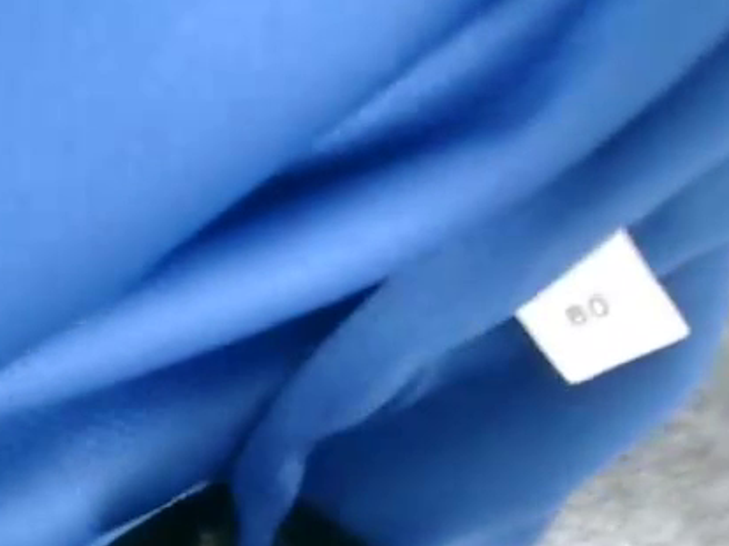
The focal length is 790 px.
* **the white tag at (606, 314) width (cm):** 1.6
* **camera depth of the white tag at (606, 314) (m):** 0.103
